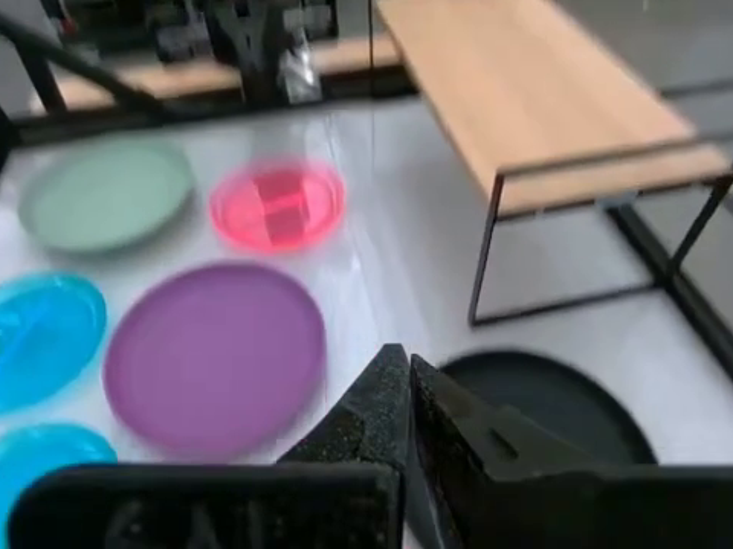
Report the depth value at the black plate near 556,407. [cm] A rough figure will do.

41 cm

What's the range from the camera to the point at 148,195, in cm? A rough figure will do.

57 cm

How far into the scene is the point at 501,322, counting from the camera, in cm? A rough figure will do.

47 cm

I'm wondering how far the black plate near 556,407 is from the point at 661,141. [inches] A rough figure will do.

9 in

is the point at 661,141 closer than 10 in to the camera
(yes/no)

no

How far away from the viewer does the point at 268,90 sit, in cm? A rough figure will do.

68 cm

